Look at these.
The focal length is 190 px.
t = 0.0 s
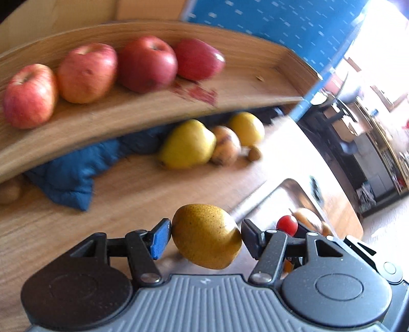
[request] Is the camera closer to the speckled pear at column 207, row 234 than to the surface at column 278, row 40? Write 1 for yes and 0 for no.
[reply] 1
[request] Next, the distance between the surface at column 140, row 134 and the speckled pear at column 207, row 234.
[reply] 13.6 cm.
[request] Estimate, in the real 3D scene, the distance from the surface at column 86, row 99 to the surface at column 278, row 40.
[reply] 39.7 cm.
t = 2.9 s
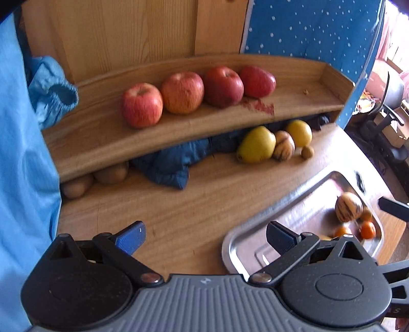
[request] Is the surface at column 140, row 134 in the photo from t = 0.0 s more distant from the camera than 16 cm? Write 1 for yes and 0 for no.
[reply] 1
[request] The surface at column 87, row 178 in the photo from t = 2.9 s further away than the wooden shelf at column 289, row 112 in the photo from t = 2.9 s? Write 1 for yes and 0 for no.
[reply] 0
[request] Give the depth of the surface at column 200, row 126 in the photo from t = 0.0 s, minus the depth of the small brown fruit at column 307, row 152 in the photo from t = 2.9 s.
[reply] -10.7 cm.
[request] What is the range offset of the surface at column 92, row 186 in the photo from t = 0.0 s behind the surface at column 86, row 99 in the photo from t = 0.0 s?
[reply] 4.1 cm.
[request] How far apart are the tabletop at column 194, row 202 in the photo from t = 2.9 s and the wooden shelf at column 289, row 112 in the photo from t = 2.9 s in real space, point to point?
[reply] 23.5 cm.
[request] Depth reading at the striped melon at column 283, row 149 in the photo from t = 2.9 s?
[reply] 30.5 cm.
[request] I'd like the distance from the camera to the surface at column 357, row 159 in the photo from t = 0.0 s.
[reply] 180.1 cm.
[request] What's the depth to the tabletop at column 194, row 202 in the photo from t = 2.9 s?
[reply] 27.4 cm.
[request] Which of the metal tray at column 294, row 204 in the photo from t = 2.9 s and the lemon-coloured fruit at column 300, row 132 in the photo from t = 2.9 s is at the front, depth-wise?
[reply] The metal tray.
